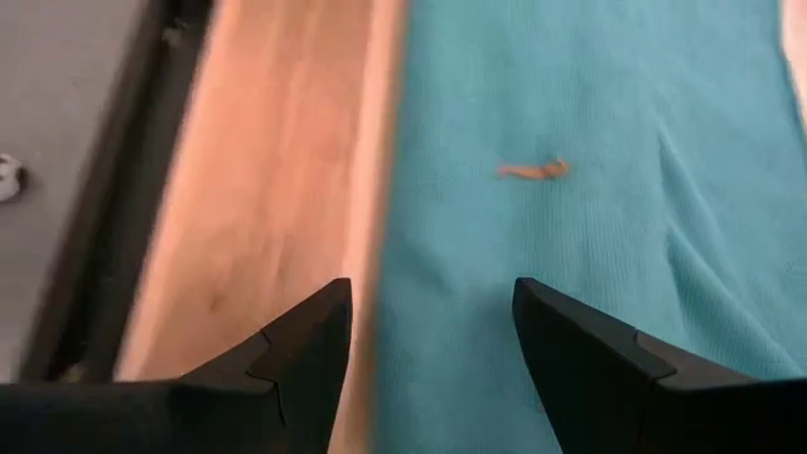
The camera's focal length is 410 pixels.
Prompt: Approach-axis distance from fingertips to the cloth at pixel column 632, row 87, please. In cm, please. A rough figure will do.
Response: about 8 cm

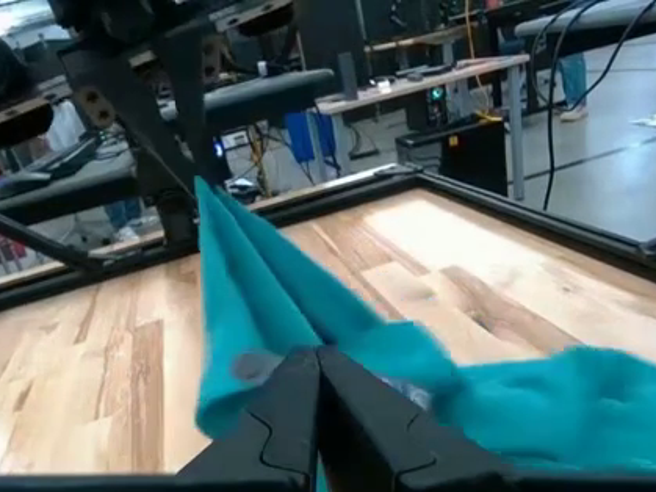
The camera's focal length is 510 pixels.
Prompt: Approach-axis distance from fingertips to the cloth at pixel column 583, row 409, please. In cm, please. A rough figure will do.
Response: about 13 cm

